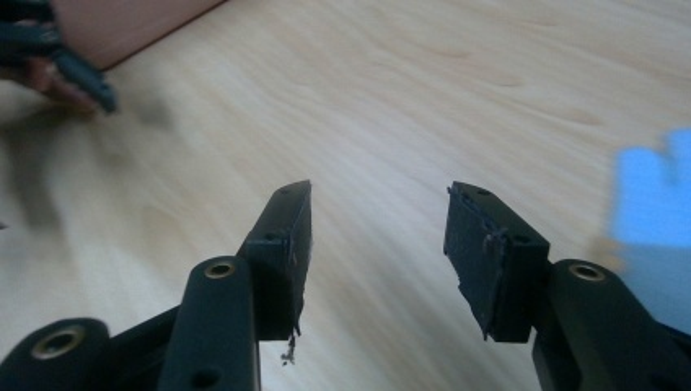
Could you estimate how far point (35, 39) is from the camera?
Around 19.3 cm.
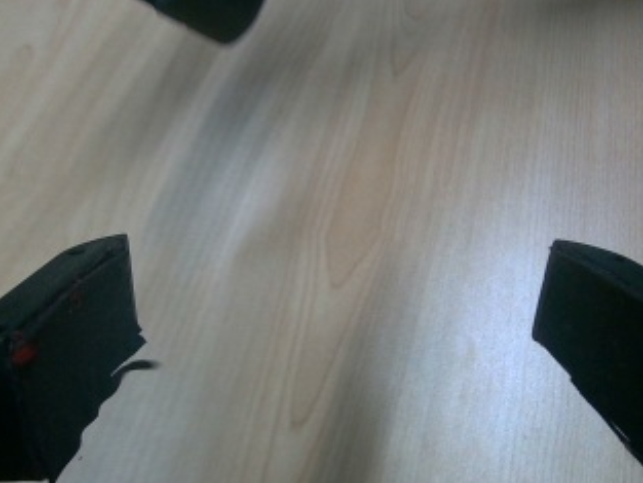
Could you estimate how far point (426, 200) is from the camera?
Around 21.4 cm.
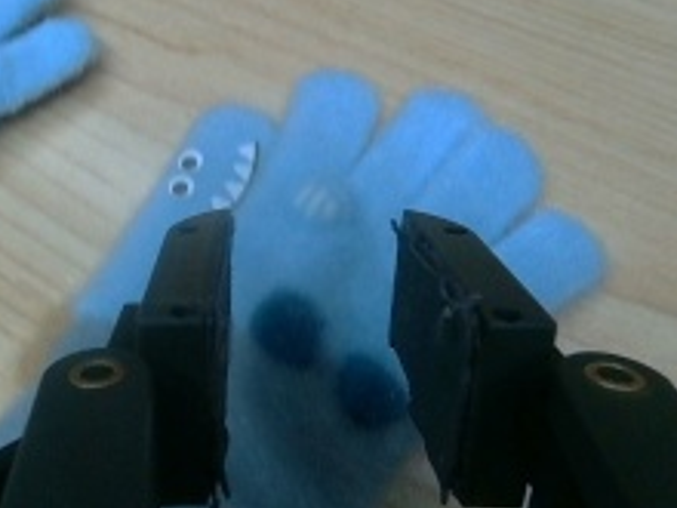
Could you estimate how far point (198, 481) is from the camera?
Around 7.6 cm.
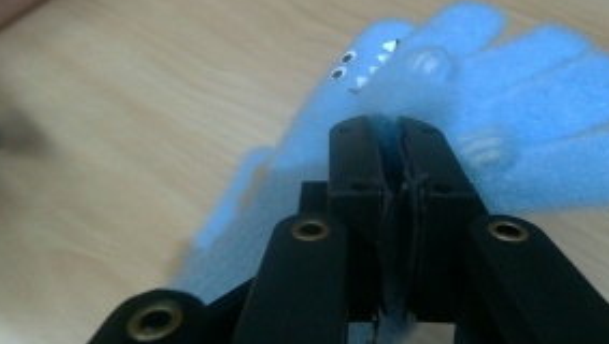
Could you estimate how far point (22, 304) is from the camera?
Around 21.8 cm.
